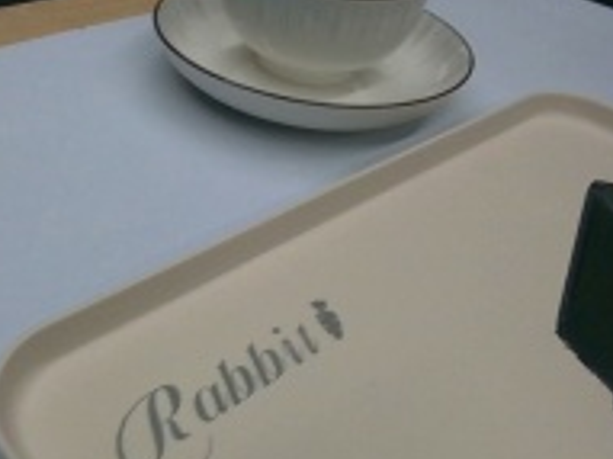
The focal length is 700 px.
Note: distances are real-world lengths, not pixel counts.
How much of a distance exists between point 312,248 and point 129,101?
146mm

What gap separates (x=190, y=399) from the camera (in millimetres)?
221

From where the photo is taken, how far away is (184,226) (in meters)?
0.294

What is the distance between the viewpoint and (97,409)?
21.1 centimetres

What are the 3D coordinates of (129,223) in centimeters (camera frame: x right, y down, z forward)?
(-7.5, -0.3, 29.0)

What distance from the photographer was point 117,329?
0.778 feet

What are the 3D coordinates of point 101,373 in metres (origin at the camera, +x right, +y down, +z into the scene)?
(-0.068, 0.048, 0.222)

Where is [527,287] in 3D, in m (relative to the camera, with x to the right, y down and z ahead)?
(0.089, 0.024, 0.300)

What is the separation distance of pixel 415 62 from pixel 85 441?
12.31 inches

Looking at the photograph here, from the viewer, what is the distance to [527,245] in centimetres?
32.4

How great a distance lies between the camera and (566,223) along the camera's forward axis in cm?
34.5

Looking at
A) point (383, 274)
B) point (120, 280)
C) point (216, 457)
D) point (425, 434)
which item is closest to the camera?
point (216, 457)

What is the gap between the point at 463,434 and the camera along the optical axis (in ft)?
0.766

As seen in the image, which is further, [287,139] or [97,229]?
[287,139]

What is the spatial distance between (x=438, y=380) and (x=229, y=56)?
25.0 cm

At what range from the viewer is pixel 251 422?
22.0 cm

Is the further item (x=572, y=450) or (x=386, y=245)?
(x=386, y=245)

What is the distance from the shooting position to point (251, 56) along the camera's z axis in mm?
427

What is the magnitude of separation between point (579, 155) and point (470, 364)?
0.187m

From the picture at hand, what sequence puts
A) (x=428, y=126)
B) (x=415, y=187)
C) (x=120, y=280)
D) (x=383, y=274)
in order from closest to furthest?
(x=120, y=280) → (x=383, y=274) → (x=415, y=187) → (x=428, y=126)

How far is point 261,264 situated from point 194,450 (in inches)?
3.63
